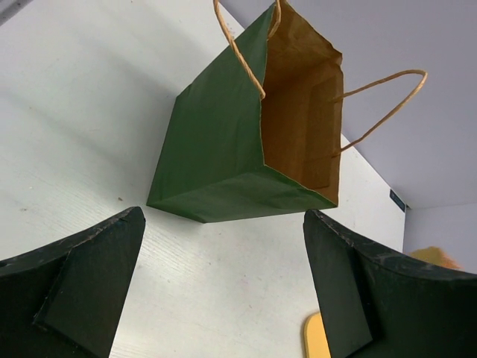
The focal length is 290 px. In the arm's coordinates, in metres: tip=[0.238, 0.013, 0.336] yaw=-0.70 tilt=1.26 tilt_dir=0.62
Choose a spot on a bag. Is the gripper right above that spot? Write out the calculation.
Bag: pixel (246, 153)
Where the gripper would land: (82, 246)
Error right in the image ~ 0.076 m
Error up in the image ~ 0.076 m
Image right, in the arm's axes = (cos(yaw), sin(yaw)) = (cos(-0.70), sin(-0.70)) = (0.765, -0.644)
Image up, in the arm's axes = (-sin(yaw), cos(yaw)) = (0.644, 0.765)
Move = error right * image right + error up * image up = 0.076 * (0.765, -0.644) + 0.076 * (0.644, 0.765) = (0.107, 0.009) m
Target = tip + move = (0.238, 0.013) + (0.107, 0.009) = (0.345, 0.022) m
Distance to move = sqrt(0.107**2 + 0.009**2) = 0.107 m
Lined up (within 0.02 m)? 0.107 >= 0.02, so no
